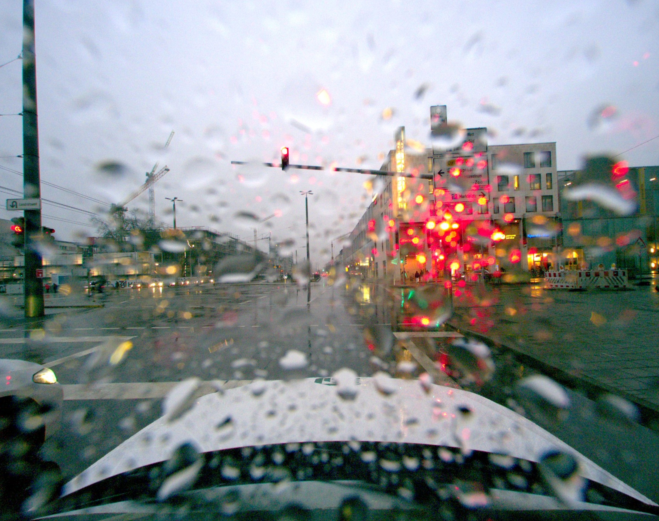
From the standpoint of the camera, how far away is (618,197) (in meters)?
46.8

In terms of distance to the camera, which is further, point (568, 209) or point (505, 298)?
point (568, 209)

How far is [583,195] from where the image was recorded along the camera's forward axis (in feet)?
152

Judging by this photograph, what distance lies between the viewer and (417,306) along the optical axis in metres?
11.6

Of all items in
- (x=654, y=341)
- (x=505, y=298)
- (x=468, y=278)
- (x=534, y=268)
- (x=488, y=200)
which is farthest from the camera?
(x=534, y=268)

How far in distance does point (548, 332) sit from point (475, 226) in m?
47.1

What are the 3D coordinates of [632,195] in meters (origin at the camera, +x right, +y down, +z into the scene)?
(51.15, -10.79, 46.75)

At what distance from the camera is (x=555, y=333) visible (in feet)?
19.1

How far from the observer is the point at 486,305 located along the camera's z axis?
1054cm

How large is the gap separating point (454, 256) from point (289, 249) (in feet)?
114

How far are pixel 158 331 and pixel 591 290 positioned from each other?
19898mm

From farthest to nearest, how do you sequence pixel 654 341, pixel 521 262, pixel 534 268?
pixel 521 262 → pixel 534 268 → pixel 654 341

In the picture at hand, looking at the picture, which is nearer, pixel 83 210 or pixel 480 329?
pixel 480 329

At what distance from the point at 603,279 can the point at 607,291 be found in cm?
67

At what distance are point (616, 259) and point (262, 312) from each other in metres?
17.9

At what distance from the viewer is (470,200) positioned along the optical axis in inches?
413

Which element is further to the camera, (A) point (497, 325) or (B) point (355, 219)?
(B) point (355, 219)

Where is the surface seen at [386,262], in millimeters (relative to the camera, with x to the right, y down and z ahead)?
(10486, 400, 50982)

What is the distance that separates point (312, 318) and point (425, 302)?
611 centimetres

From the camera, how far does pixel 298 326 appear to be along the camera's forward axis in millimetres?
7680

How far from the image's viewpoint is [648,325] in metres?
5.94

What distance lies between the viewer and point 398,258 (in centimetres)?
4491

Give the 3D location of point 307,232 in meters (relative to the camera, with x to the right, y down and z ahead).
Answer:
(-3.50, -4.46, 46.14)
